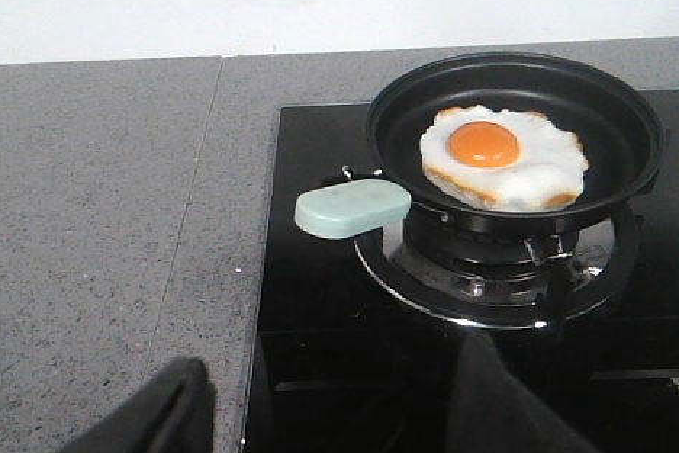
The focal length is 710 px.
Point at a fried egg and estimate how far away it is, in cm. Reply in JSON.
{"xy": [507, 160], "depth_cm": 39.6}
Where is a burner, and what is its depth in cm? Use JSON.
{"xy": [586, 266], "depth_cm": 42.0}
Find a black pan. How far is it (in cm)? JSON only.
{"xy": [586, 102], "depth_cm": 43.6}
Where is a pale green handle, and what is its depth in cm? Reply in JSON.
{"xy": [341, 211], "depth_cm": 30.9}
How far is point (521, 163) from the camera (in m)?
0.395
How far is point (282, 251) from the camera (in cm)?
45.6
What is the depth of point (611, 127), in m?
0.419
